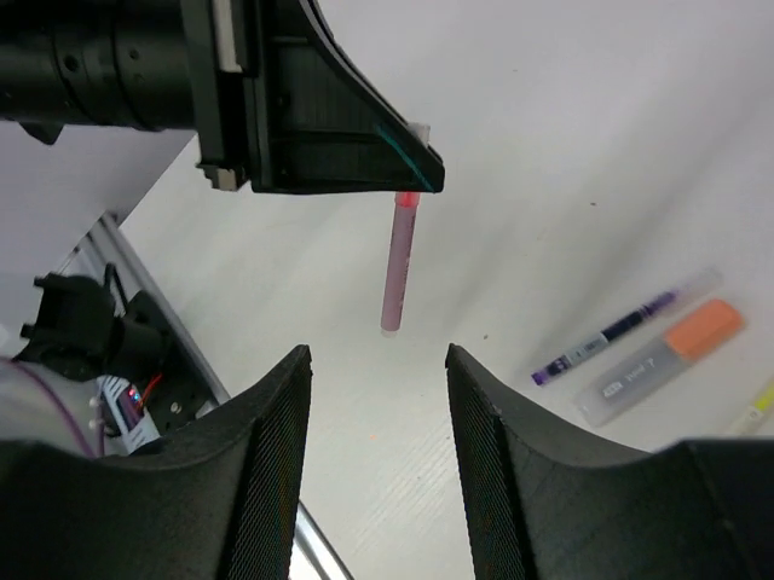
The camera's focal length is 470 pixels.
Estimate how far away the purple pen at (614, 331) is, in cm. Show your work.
Physical size ≈ 14.4 cm
Edges: (532, 378), (719, 273)
Size in pixels = sqrt((719 - 532)^2 + (378 - 273)^2) = 214 px
Depth = focal length * physical size / size in pixels = 470 * 14.4 / 214 = 31.6 cm
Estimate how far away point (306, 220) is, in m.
0.52
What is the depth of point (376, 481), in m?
0.38
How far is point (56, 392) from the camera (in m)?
0.61
